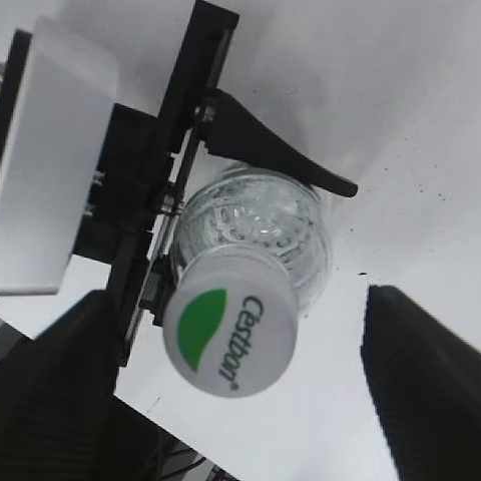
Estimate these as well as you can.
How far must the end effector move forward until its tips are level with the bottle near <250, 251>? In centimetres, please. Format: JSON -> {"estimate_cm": 0.8}
